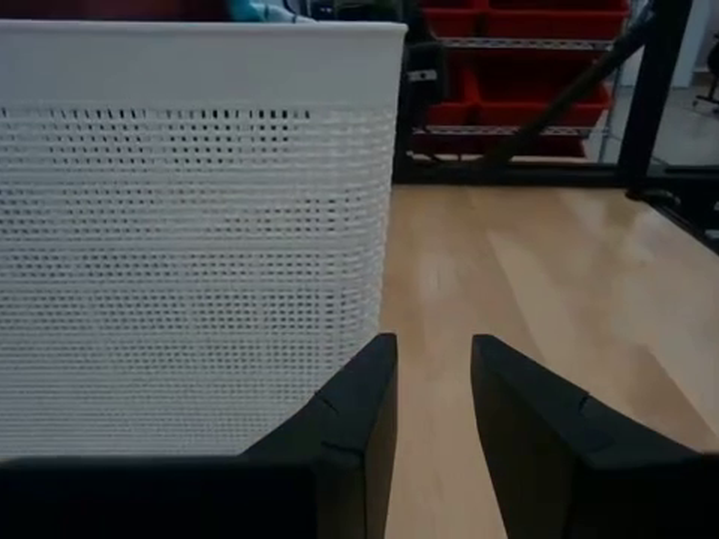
Input: In this picture, how far from the camera is point (24, 282)?
A. 0.410 meters B. 0.094 meters C. 0.856 meters D. 0.197 meters
Output: D
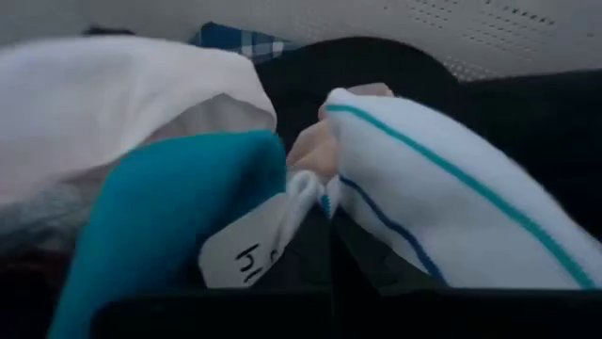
Input: In this picture, how far from the camera is point (567, 304)?
A. 0.036 meters B. 0.017 meters
Output: A
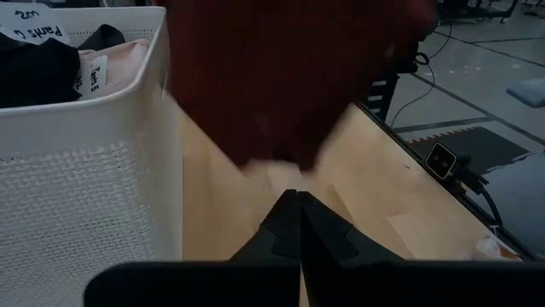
Input: In this picture, how far from the camera is point (519, 171)?
A. 0.121 meters B. 0.226 meters C. 0.065 meters D. 0.421 meters
Output: D
